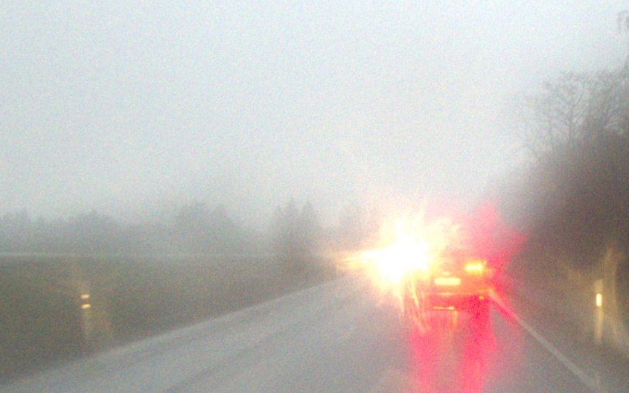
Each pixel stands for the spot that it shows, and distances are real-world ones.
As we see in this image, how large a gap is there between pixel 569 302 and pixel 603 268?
0.82 metres

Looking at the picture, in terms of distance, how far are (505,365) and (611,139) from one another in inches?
1173

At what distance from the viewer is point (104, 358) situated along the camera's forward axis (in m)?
18.3

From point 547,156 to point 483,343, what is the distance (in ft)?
121

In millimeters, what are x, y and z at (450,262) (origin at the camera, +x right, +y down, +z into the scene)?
(2690, 1237, 23607)

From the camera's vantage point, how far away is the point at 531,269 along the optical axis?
2344 centimetres

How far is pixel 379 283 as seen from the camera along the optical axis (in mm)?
23741

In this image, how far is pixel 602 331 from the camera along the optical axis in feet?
65.4

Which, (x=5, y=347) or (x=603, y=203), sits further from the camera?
(x=603, y=203)

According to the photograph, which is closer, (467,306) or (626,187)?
(467,306)

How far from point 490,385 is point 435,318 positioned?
1684 mm

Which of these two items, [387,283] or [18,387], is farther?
[387,283]

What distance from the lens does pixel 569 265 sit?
20.1 metres

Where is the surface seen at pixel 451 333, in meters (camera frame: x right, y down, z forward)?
(2.71, 2.59, 23.79)

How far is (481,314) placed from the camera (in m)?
23.5

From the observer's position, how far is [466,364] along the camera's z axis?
77.1 feet

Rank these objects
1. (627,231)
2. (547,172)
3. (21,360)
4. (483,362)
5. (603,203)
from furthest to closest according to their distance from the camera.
1. (547,172)
2. (603,203)
3. (627,231)
4. (483,362)
5. (21,360)

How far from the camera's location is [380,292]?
77.9 feet

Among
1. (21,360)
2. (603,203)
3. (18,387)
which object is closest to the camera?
(18,387)

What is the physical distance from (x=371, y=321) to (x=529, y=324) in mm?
3210

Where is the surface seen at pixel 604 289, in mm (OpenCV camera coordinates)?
(4900, 1505, 19999)

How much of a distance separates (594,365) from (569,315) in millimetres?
3334

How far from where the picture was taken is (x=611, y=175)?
167ft
